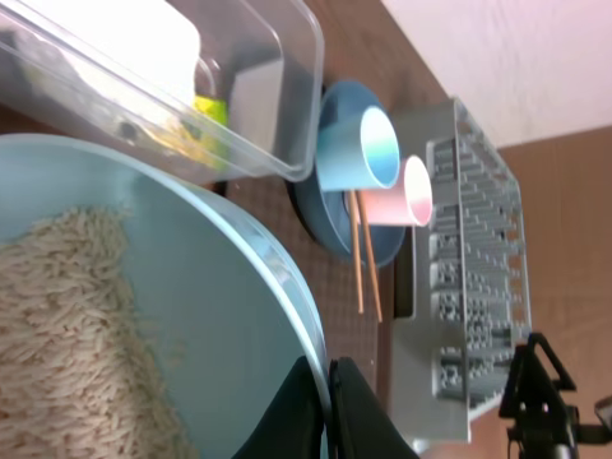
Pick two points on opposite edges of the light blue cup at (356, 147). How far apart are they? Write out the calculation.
Real span ≈ 6.6 cm
Edges: (354, 115), (359, 187)
Apparent span = √((359 − 354)² + (187 − 115)²) = 72 px
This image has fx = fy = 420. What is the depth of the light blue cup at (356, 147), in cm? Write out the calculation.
Depth = focal length × real span / apparent span = 420 × 6.6 / 72 = 38.5 cm
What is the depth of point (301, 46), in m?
0.312
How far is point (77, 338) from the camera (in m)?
0.134
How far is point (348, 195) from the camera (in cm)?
44.2
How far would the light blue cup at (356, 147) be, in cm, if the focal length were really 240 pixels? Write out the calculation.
Depth = focal length × real span / apparent span = 240 × 6.6 / 72 = 22.0 cm
